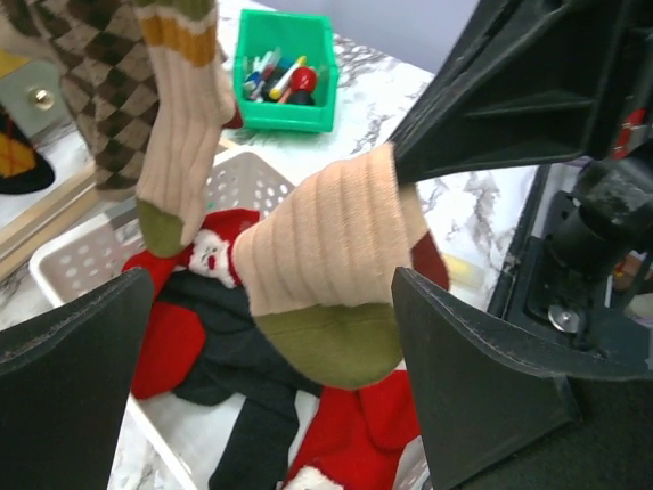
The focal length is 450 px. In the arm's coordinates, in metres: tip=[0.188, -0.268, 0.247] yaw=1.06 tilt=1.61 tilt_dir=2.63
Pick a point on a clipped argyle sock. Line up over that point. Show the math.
Clipped argyle sock: at (317, 264)
Where the gripper would land: (251, 457)
Error right in the image: about 0.019 m
Error up in the image: about 0.021 m
Image right, in the arm's axes = (cos(yaw), sin(yaw)) = (cos(1.06), sin(1.06)) = (0.489, 0.872)
Image up, in the arm's axes = (-sin(yaw), cos(yaw)) = (-0.872, 0.489)
Move = error right * image right + error up * image up = 0.019 * (0.489, 0.872) + 0.021 * (-0.872, 0.489) = (-0.009, 0.027) m
New position = tip + move = (0.188, -0.268) + (-0.009, 0.027) = (0.179, -0.241) m
Length of the move = sqrt((-0.009)^2 + 0.027^2) = 0.028 m
Already lined up (within 0.02 m)? 0.028 >= 0.02, so no
